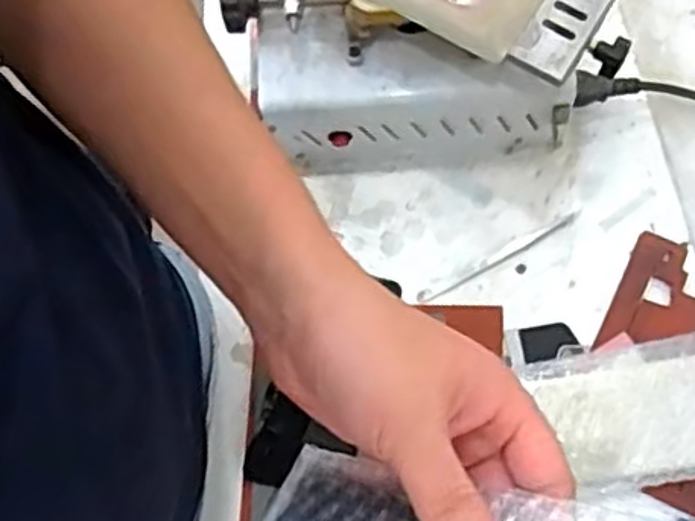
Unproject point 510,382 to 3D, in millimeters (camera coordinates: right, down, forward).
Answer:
(61, 45, 326)

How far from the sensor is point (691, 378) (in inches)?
22.33

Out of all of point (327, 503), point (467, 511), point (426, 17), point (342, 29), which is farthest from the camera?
point (342, 29)

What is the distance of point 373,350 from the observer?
0.316 m

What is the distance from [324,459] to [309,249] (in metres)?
0.095

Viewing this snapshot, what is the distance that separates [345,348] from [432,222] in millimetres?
341

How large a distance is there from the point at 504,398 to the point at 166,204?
0.504 ft

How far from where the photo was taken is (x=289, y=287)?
32.6cm

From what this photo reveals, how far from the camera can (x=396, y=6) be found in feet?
1.744

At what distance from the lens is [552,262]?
623mm

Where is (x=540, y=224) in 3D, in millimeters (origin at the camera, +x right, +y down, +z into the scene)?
(140, -26, 634)

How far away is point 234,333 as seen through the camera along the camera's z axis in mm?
627

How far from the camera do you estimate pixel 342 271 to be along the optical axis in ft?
1.080

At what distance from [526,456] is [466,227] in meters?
0.329

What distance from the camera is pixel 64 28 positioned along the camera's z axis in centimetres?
35.7

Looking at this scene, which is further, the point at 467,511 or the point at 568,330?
the point at 568,330

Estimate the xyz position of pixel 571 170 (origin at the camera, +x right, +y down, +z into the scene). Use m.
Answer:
(0.164, -0.066, 0.638)

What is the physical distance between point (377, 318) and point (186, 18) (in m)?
0.146

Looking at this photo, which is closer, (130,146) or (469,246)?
(130,146)

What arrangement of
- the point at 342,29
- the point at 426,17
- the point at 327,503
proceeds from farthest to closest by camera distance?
the point at 342,29 → the point at 426,17 → the point at 327,503

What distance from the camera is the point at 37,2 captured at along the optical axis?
35.9 cm

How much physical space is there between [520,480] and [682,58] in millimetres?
451

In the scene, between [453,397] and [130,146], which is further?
[130,146]
